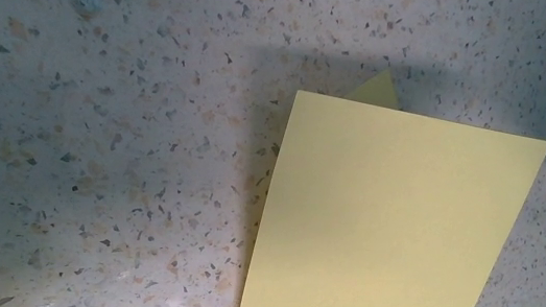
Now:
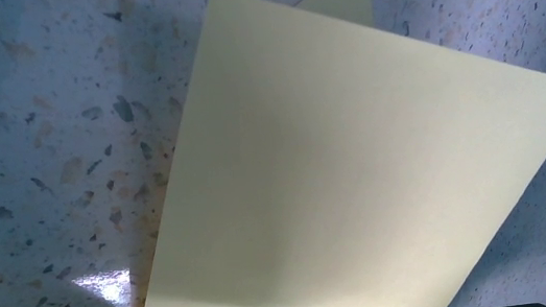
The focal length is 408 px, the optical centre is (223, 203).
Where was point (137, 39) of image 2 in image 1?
[284, 113]
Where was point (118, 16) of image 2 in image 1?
[276, 102]
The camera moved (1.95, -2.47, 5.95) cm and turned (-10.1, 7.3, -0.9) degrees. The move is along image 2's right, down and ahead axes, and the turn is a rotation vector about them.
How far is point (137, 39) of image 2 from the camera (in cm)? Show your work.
In image 1: (284, 113)
Lens distortion: small
Corrected for the turn = (284, 113) rotated by (10.1, -7.3, 0.9) degrees = (235, 36)
Shift in x = 235 - 137 = 98 px
Pixels from centre = 235 - 223 = 12 px
Depth = (focal length * move right - pixels from centre * move ahead) / shift = (408 * 1.95 - 12 * 5.95) / 98 = (795.6 - 71.4) / 98 = 724.2 / 98 = 7.4 cm
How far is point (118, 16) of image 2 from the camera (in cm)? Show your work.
In image 1: (276, 102)
Lens distortion: small
Corrected for the turn = (276, 102) rotated by (10.1, -7.3, 0.9) degrees = (227, 23)
Shift in x = 227 - 118 = 109 px
Pixels from centre = 227 - 223 = 4 px
Depth = (focal length * move right - pixels from centre * move ahead) / shift = (408 * 1.95 - 4 * 5.95) / 109 = (795.6 - 23.8) / 109 = 771.8 / 109 = 7.1 cm
